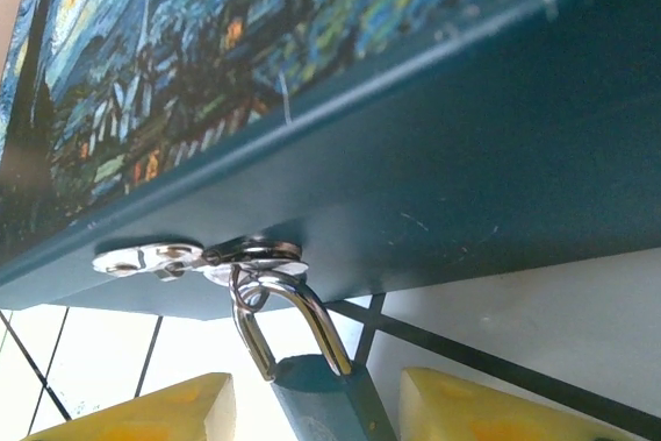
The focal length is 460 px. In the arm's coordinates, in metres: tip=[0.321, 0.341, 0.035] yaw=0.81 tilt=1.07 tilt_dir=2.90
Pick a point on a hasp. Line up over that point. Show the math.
Hasp: at (187, 256)
Spot straight below the gripper: (317, 394)
Gap right in the picture ≈ 0.011 m (measured in the arm's xy plane; from this camera angle, the point appears left of the landing spot)
Gap up in the picture ≈ 0.017 m
Picture right, in the arm's axes = (cos(yaw), sin(yaw)) = (cos(0.81), sin(0.81)) = (0.689, 0.724)
Picture up, in the arm's axes = (-sin(yaw), cos(yaw)) = (-0.724, 0.689)
Move = gap right × picture right + gap up × picture up = 0.011 × (0.689, 0.724) + 0.017 × (-0.724, 0.689) = (-0.005, 0.020) m
Target = tip + move = (0.321, 0.341) + (-0.005, 0.020) = (0.316, 0.361) m
Distance to move = √((-0.005)² + 0.020²) = 0.021 m
Lined up before the move (within 0.02 m)? 0.021 ≥ 0.02, so no
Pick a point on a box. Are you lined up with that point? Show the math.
Box: at (401, 139)
Spot straight below the gripper: (317, 394)
Gap right in the picture ≈ 0.049 m
Gap up in the picture ≈ 0.018 m
Picture right, in the arm's axes = (cos(yaw), sin(yaw)) = (cos(0.81), sin(0.81)) = (0.689, 0.724)
Picture up, in the arm's axes = (-sin(yaw), cos(yaw)) = (-0.724, 0.689)
Move = gap right × picture right + gap up × picture up = 0.049 × (0.689, 0.724) + 0.018 × (-0.724, 0.689) = (0.021, 0.048) m
Target = tip + move = (0.321, 0.341) + (0.021, 0.048) = (0.342, 0.389) m
Distance to move = √(0.021² + 0.048²) = 0.052 m
Lined up (within 0.02 m)? 0.052 ≥ 0.02, so no
